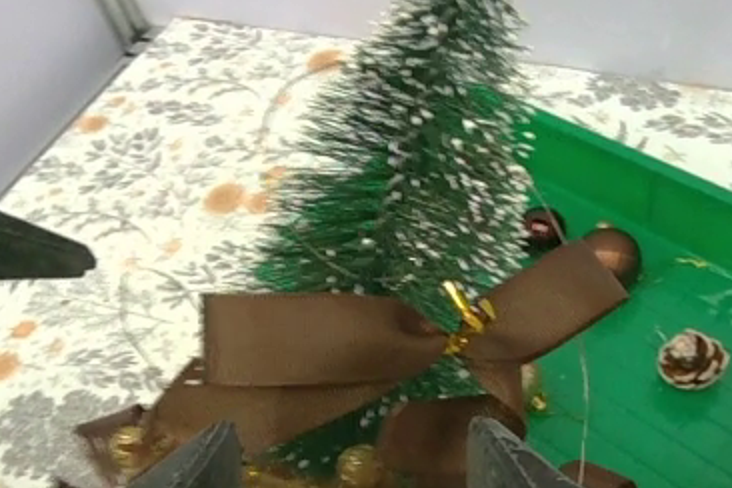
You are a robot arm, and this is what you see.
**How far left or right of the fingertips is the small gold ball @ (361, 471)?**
0.1 inches right to line up with the small gold ball @ (361, 471).

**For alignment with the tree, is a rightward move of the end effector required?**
Yes

